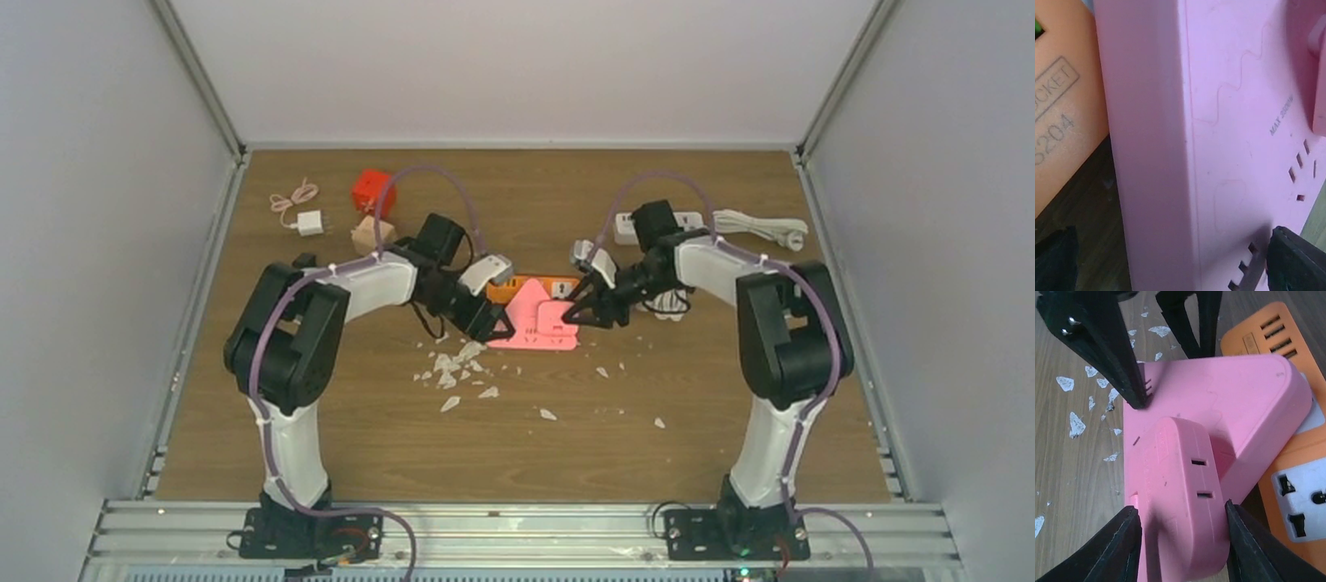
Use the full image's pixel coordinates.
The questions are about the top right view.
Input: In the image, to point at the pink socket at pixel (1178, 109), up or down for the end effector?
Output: Up.
